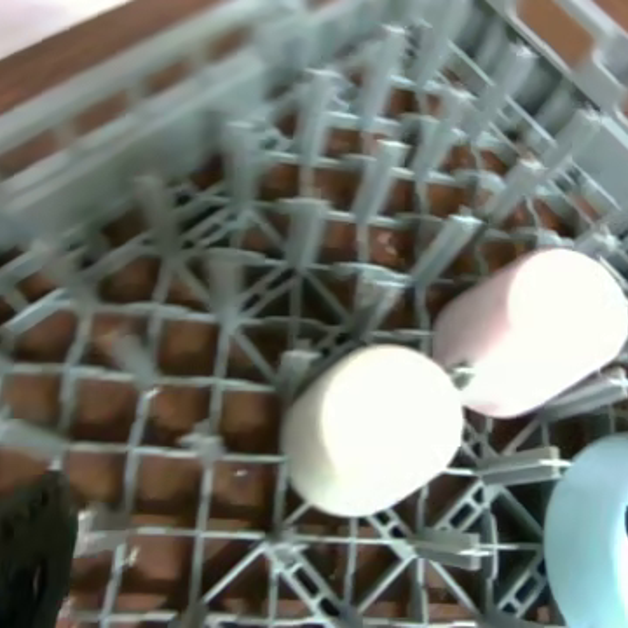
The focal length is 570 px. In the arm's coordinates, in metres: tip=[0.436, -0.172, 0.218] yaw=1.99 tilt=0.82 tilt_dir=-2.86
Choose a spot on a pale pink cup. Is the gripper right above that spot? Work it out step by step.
Pale pink cup: pixel (532, 328)
Where the gripper would land: (284, 533)
Gap right in the picture ≈ 0.100 m
Gap up in the picture ≈ 0.085 m
Picture right, in the arm's axes = (cos(yaw), sin(yaw)) = (cos(1.99), sin(1.99)) = (-0.407, 0.913)
Picture up, in the arm's axes = (-sin(yaw), cos(yaw)) = (-0.913, -0.407)
Move = gap right * picture right + gap up * picture up = 0.100 * (-0.407, 0.913) + 0.085 * (-0.913, -0.407) = (-0.118, 0.057) m
Goal = tip + move = (0.436, -0.172) + (-0.118, 0.057) = (0.318, -0.115) m
Distance to move = sqrt((-0.118)^2 + 0.057^2) = 0.131 m
Lined up (within 0.02 m)? 0.131 >= 0.02, so no
